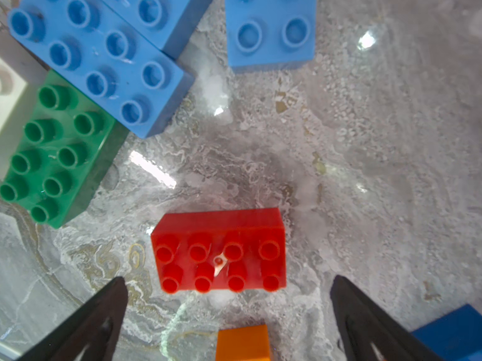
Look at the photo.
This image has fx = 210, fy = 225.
[request] Taking horizontal pixel position as a number rising toward the right, does the small green brick at (72, 140) score lower than the small orange brick at (242, 344)?
[A] no
[B] yes
[reply] B
[request] If you scanned the image starting at its left edge, which would you reach last, the red block at (230, 245) or the blue brick at (62, 22)?
[A] the red block
[B] the blue brick
[reply] A
[request] If the camera's view of one object were obstructed by the other after lining them up, which would be getting obstructed, the blue brick at (62, 22) or the small orange brick at (242, 344)?
[A] the small orange brick
[B] the blue brick
[reply] A
[request] Quick one: tapping the blue brick at (62, 22) to move it farther from the small orange brick at (242, 344). right or left side, as seen in the image?
[A] right
[B] left
[reply] A
[request] If a cursor moved straight across the picture from left to right, would it pass the red block at (230, 245) before the small green brick at (72, 140)?
[A] yes
[B] no
[reply] B
[request] Raising the minimum range of a depth filter until one of the blue brick at (62, 22) or the small orange brick at (242, 344) is dropped, which goes first?
[A] the blue brick
[B] the small orange brick
[reply] A
